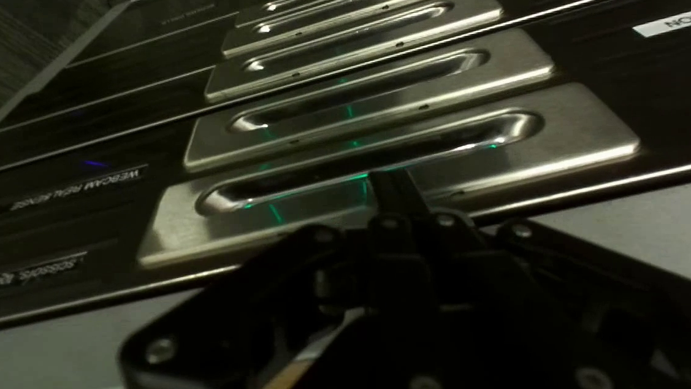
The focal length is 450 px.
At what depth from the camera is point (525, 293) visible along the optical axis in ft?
0.309

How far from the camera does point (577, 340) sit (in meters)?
0.081

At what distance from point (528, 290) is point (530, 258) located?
0.095 ft

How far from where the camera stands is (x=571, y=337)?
0.082m

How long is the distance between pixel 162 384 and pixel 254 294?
0.091 feet

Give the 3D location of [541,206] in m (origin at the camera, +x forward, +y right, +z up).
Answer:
(0.178, 0.076, -0.005)

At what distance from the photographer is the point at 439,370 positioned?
74 millimetres

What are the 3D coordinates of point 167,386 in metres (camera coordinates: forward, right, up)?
(0.077, -0.031, -0.033)

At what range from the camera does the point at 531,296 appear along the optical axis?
9.3 cm

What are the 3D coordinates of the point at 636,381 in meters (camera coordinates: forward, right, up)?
(0.075, 0.047, -0.030)

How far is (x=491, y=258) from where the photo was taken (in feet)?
0.350

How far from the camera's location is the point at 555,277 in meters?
0.118

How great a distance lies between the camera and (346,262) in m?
0.123

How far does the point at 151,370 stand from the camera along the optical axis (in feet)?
0.259
